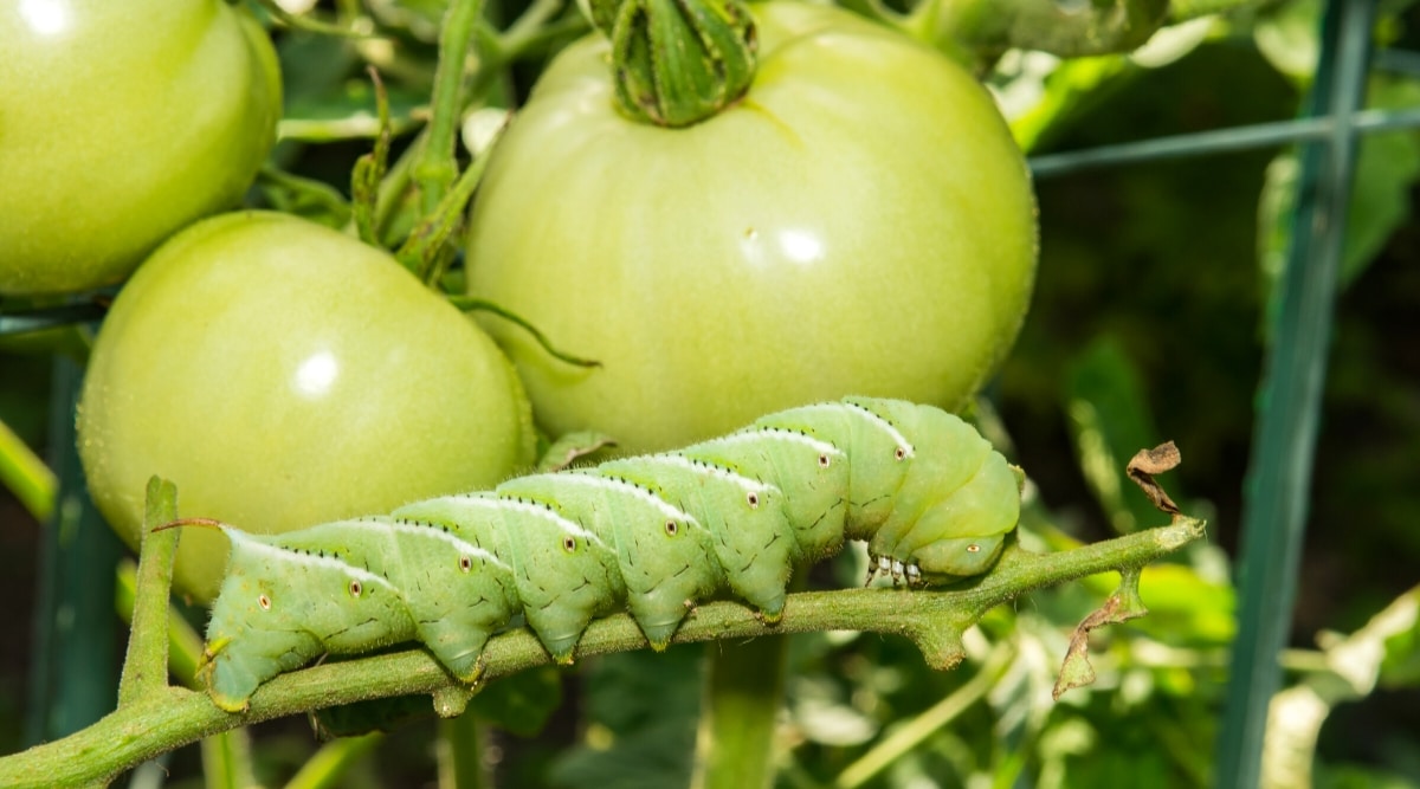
**Question:** For the log: distance between the green tomato @ (286, 386) and the surface at (735, 319)? Use cm.
**Answer:** About 5.1cm.

**Question:** distance from camera to the green tomato @ (286, 386)? Use cm.
**Answer:** About 25.5cm.

**Question:** Checking: how far is the surface at (862, 211) from my camera right now? Use cm.
**Answer:** About 26.4cm.

**Question:** the depth at the surface at (260, 512)? Use cm.
**Answer:** About 25.7cm.

**Question:** What depth would a depth sensor at the camera report for the surface at (107, 372)? Use cm.
**Answer:** About 26.5cm.

**Question:** Give me the range from the camera to the surface at (735, 319). Use cm.
**Answer:** About 26.4cm.

**Question:** Measure the surface at (862, 211) to the surface at (260, 512), straight line. Use cm.
**Answer:** About 7.6cm.

